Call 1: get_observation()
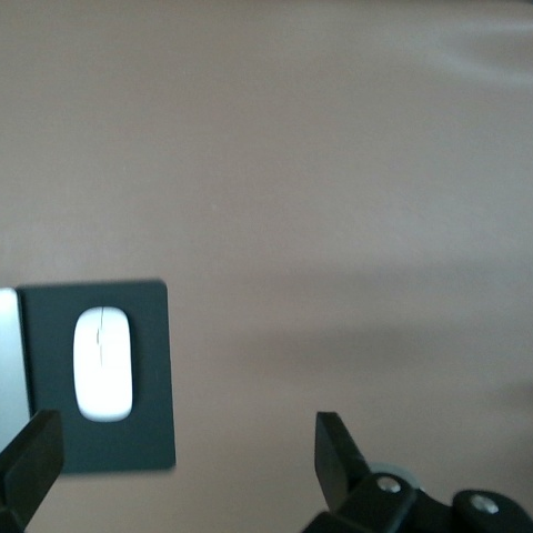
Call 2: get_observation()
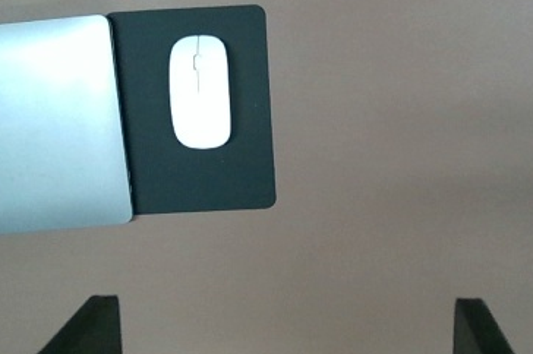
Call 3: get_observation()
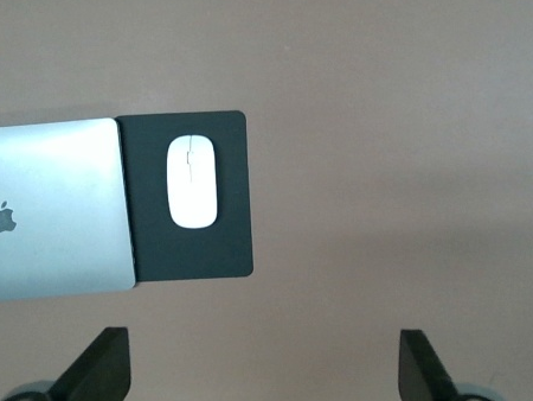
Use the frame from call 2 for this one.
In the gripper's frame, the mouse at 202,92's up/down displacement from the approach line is 0.05 meters up.
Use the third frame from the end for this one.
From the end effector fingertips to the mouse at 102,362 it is 0.30 meters.
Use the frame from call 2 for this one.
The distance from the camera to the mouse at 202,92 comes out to 0.57 meters.
